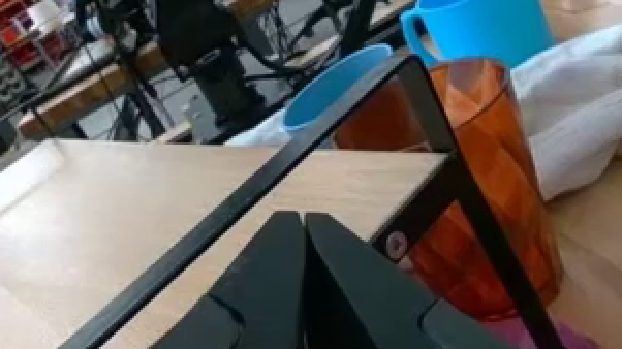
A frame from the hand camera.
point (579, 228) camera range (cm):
37.1
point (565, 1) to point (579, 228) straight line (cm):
34.5
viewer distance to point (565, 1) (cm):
64.2
